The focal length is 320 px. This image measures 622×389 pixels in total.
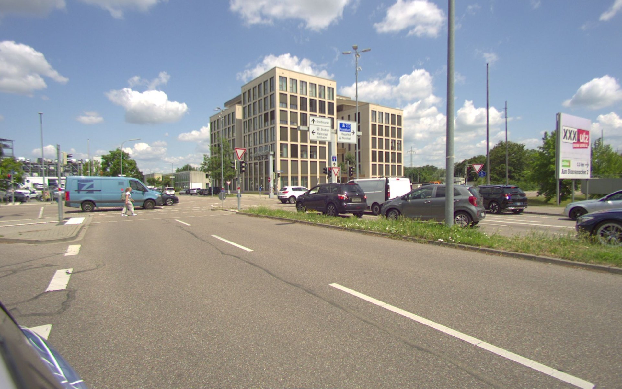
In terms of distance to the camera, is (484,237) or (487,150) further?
(487,150)

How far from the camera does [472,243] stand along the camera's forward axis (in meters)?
6.81

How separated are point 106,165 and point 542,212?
57.4m

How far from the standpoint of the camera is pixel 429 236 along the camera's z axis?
7700mm

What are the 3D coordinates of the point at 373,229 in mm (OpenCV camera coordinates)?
(1956, 1023, 9343)

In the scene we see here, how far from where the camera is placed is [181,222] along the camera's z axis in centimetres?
1525

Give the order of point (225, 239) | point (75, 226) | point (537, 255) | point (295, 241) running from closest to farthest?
point (537, 255), point (295, 241), point (225, 239), point (75, 226)

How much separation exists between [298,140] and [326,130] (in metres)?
48.3

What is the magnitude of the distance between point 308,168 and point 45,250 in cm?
6704

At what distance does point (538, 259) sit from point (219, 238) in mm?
7838

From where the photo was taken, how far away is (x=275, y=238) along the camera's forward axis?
30.7 ft

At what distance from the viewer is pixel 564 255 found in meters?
5.72

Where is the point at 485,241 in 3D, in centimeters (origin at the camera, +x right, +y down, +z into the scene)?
(403, 105, 728)

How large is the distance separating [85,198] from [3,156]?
83.6 feet

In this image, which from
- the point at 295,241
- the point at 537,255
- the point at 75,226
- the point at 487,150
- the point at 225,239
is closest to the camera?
the point at 537,255

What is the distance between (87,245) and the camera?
29.1ft

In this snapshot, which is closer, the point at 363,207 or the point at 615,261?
the point at 615,261

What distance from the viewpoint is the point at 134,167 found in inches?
2122

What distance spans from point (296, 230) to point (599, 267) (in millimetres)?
7866

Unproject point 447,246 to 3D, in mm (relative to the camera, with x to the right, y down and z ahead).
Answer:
(3103, 1138, 7092)

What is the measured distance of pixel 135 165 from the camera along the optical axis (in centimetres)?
5609

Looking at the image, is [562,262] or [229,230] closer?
[562,262]

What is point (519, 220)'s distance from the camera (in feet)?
51.6
